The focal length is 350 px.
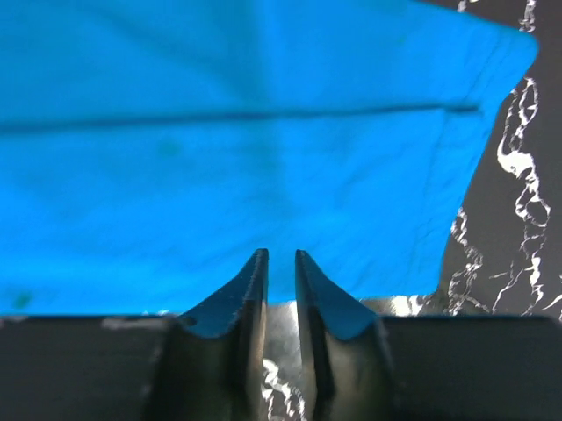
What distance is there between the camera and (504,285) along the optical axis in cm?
27.3

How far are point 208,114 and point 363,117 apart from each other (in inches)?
3.14

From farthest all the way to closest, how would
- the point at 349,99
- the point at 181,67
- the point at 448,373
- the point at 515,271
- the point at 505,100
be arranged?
the point at 515,271, the point at 505,100, the point at 349,99, the point at 181,67, the point at 448,373

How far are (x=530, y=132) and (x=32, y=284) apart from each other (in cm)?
30.3

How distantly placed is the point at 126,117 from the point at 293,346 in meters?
0.189

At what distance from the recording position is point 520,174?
22.5 centimetres

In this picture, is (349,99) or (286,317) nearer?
(349,99)

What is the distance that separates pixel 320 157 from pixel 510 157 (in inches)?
5.05

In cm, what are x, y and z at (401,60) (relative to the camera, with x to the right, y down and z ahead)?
(5.9, -7.8, 17.2)

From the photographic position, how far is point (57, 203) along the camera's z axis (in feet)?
0.548

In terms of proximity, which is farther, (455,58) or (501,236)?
(501,236)

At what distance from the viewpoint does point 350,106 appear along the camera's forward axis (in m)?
0.177

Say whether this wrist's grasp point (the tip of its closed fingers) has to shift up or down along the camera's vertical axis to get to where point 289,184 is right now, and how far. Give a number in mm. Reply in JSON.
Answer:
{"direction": "up", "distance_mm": 36}

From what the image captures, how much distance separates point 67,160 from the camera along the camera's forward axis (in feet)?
0.522

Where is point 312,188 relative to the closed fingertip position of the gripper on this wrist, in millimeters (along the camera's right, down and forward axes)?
(17, -34, 44)

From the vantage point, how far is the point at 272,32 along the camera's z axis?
0.505ft

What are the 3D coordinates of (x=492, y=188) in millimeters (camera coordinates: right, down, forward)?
(137, -17, 225)

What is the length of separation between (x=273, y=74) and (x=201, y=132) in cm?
4.4

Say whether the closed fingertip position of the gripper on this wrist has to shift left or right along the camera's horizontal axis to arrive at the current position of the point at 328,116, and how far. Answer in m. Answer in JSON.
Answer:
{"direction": "right", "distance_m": 0.025}

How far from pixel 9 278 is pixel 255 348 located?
16.3 cm

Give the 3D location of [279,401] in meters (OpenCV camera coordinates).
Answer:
(-0.004, 0.153, 0.280)

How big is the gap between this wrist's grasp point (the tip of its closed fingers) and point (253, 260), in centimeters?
2.2

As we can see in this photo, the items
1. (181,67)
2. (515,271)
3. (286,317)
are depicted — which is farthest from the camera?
(515,271)

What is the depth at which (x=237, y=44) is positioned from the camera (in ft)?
0.503

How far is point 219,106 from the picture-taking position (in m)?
0.164

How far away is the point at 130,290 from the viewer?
199 millimetres

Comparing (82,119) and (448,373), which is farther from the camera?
(82,119)
